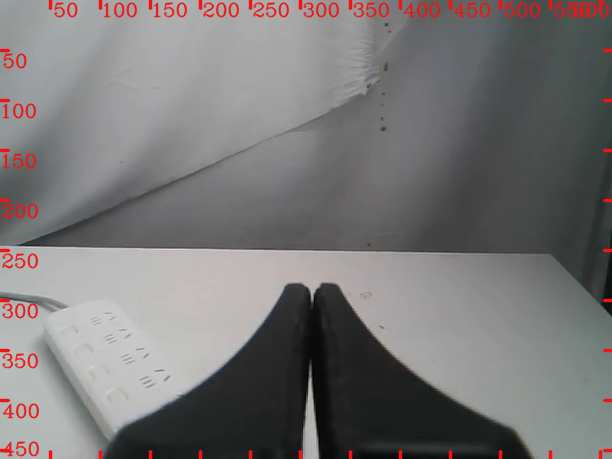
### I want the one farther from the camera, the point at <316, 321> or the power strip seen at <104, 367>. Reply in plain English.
I think the power strip seen at <104, 367>.

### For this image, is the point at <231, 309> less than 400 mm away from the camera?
No.

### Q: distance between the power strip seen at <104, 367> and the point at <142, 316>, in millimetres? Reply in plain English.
Approximately 124 mm.

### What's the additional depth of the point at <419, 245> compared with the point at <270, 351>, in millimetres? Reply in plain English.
It's 957 mm deeper.

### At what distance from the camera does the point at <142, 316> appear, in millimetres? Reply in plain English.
Depth: 551 mm.

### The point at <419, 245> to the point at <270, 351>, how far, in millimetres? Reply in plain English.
Close to 992 mm.

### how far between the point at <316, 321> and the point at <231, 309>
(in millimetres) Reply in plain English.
I get 484 mm.

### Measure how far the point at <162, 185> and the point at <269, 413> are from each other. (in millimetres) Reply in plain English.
I'd say 1007 mm.

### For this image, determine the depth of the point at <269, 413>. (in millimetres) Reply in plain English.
60 mm, roughly.

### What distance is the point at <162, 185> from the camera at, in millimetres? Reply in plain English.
Approximately 1017 mm.

